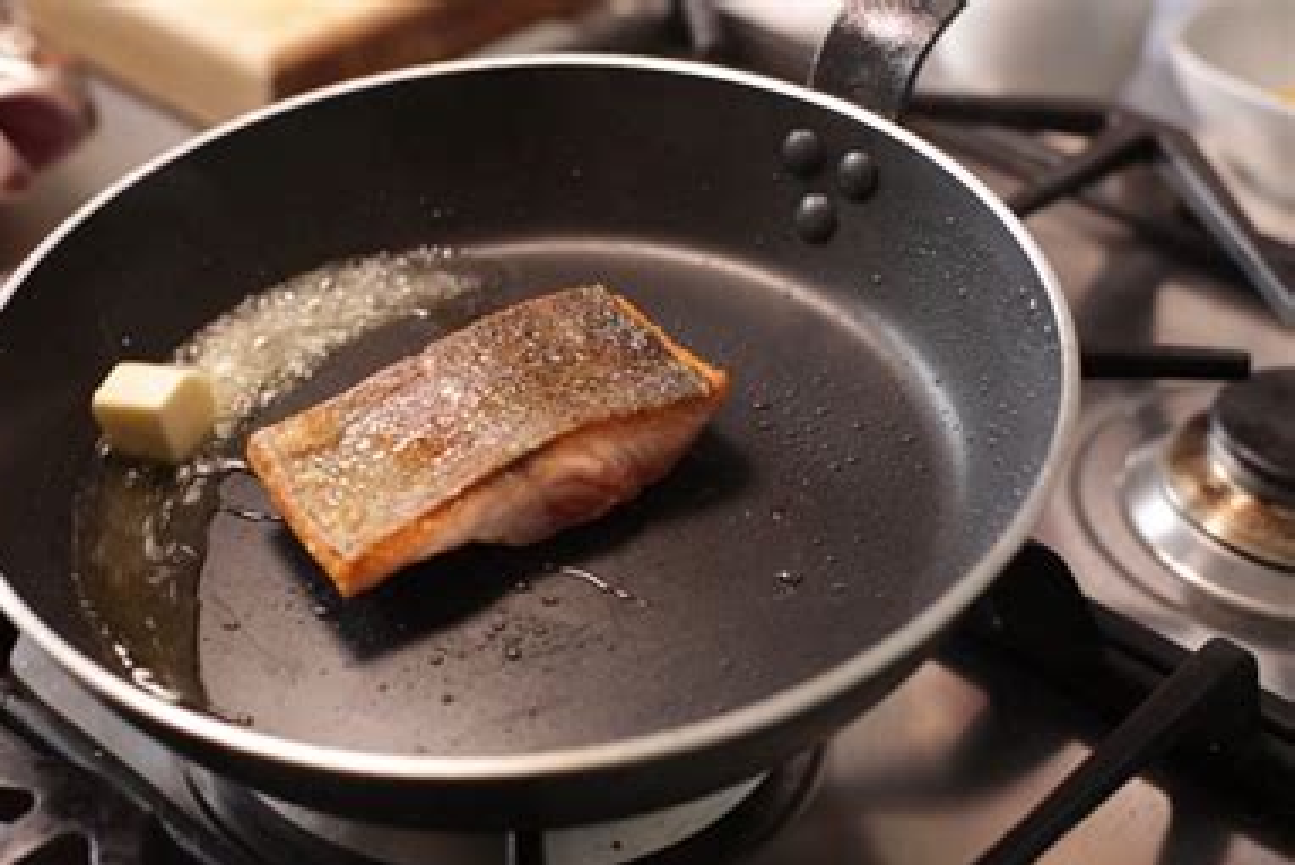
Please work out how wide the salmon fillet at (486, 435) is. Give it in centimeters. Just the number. 5.9
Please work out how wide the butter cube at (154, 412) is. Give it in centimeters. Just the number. 2.6
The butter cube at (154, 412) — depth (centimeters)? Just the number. 70.0
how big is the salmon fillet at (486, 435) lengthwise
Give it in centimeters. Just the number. 11.9
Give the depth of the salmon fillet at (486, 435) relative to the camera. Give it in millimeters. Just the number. 686
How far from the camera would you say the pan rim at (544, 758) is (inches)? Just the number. 21.9
